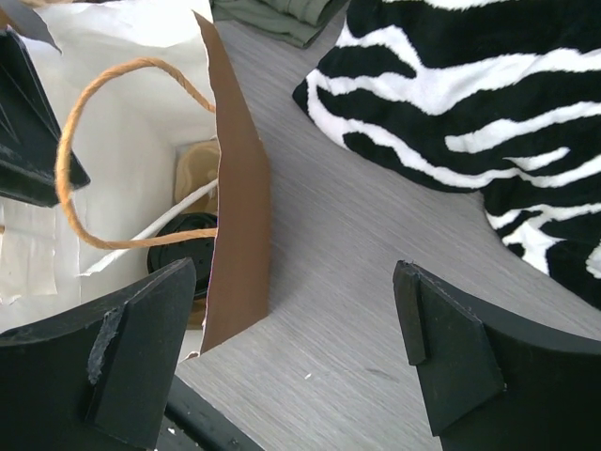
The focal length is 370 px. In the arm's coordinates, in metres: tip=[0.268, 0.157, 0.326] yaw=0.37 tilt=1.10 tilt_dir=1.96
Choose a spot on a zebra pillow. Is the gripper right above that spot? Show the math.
Zebra pillow: pixel (466, 96)
Spot straight below the gripper: (309, 296)
Gap right in the picture ≈ 0.158 m
Gap up in the picture ≈ 0.191 m
Picture right, in the arm's axes = (cos(yaw), sin(yaw)) = (cos(0.37), sin(0.37)) = (0.932, 0.362)
Picture up, in the arm's axes = (-sin(yaw), cos(yaw)) = (-0.362, 0.932)
Move = gap right × picture right + gap up × picture up = 0.158 × (0.932, 0.362) + 0.191 × (-0.362, 0.932) = (0.078, 0.235) m
New position = tip + move = (0.268, 0.157) + (0.078, 0.235) = (0.346, 0.392) m
Length of the move = √(0.078² + 0.235²) = 0.248 m
Lined up (within 0.02 m)? 0.248 ≥ 0.02, so no
